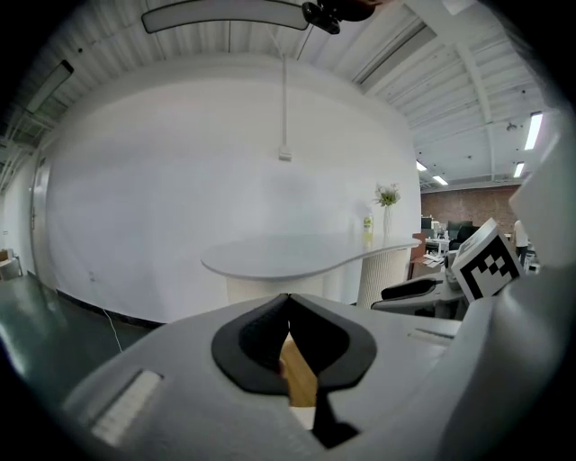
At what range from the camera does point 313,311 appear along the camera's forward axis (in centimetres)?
7.8

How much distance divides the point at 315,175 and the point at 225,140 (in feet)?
2.26

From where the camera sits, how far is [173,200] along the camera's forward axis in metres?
0.72

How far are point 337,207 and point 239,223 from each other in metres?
0.75

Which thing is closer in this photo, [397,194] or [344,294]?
[397,194]

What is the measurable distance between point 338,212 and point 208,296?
45.25 inches

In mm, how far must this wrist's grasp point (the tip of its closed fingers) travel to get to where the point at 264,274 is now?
191

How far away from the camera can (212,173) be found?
30.73 inches

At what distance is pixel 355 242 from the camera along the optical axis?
71.4cm

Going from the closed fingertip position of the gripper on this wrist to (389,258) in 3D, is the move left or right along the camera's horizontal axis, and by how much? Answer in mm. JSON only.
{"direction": "right", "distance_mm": 577}

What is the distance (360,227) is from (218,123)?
1.40 metres

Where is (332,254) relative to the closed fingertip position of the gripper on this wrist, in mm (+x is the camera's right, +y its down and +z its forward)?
(157, 35, 367)

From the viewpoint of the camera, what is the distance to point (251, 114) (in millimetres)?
814

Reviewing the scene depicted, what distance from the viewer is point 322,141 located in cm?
97.6

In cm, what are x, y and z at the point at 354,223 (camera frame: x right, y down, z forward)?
(57.2, -5.5, 109.4)

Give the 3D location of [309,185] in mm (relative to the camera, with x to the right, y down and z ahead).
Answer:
(161, -325, 963)

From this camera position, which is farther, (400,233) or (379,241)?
(400,233)

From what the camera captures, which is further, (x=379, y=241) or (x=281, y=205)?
(x=281, y=205)

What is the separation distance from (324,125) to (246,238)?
44.03 inches

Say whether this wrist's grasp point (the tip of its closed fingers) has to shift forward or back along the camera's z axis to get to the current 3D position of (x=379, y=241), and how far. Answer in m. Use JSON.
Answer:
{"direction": "forward", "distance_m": 0.567}

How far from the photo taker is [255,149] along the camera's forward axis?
0.84 metres

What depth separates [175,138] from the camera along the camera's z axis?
68.3cm

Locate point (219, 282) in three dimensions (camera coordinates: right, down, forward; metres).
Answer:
(-0.455, 0.349, 0.823)

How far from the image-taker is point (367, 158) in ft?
3.65

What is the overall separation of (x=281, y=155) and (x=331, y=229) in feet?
2.17

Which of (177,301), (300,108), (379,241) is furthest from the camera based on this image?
(300,108)

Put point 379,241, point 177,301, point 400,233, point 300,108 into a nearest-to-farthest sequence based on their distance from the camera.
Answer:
point 379,241
point 177,301
point 300,108
point 400,233
